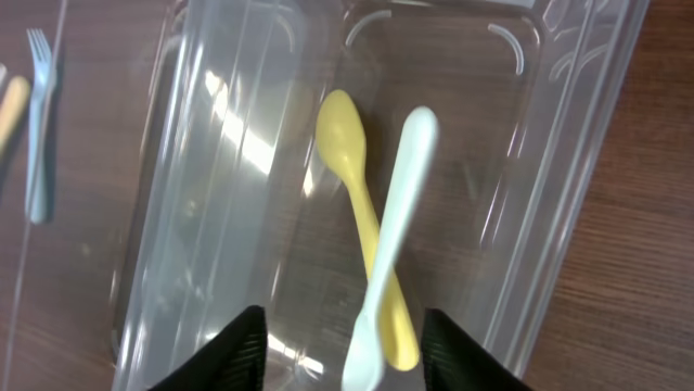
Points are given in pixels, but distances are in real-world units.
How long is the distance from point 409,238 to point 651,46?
0.150m

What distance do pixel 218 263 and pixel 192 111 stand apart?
10.9 centimetres

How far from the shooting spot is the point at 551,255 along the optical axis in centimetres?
18.2

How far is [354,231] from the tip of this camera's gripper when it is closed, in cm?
12.0

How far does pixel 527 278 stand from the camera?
18.5 centimetres

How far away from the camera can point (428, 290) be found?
202 millimetres

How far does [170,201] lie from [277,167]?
9.1 cm

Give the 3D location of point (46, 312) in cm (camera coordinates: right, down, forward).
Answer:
(-25.8, 10.2, 30.1)

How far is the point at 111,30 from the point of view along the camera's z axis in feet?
0.890

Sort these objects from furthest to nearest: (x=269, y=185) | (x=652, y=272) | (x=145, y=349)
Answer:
1. (x=145, y=349)
2. (x=269, y=185)
3. (x=652, y=272)

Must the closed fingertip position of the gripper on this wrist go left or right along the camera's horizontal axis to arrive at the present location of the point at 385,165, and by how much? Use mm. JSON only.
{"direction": "right", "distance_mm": 25}

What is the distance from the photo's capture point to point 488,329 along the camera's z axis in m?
0.192

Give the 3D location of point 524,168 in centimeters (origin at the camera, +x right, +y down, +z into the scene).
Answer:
(9.5, -1.3, 18.5)

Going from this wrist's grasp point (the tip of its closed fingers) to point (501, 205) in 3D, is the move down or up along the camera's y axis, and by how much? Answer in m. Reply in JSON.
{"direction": "up", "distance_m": 0.029}

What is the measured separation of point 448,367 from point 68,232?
1.093ft

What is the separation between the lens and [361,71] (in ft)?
0.689

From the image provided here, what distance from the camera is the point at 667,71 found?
16.5cm

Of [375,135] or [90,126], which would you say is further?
[90,126]

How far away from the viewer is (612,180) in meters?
0.173

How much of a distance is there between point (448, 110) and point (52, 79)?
319 mm

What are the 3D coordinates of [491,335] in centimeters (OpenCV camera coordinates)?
(8.1, 7.7, 19.2)

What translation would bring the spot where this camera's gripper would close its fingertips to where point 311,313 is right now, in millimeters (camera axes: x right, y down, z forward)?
(-20, 41, 129)

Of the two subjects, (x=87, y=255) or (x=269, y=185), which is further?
(x=87, y=255)

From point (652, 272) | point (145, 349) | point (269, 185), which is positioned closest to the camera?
point (652, 272)

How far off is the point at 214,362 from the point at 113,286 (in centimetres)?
27.0

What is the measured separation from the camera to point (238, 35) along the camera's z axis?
9.27 inches

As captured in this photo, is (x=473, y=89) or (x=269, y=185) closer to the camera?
(x=473, y=89)
